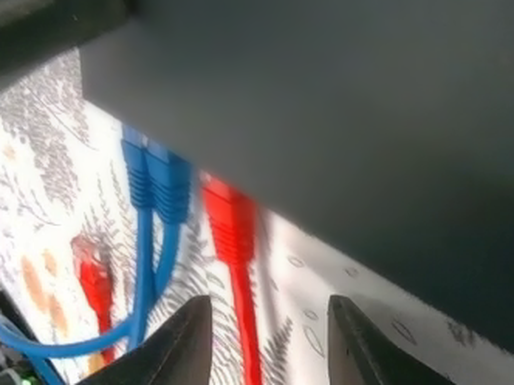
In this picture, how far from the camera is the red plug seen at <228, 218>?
16.2 cm from the camera.
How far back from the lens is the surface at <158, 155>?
17.9 cm.
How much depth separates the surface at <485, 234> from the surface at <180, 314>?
by 4.0 cm
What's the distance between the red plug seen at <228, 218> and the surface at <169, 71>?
My estimate is 4.1 cm.
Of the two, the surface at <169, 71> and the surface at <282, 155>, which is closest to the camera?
That's the surface at <282, 155>.
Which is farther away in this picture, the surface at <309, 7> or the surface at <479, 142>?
The surface at <309, 7>, it's more distant.
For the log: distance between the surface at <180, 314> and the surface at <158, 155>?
Approximately 6.4 cm.
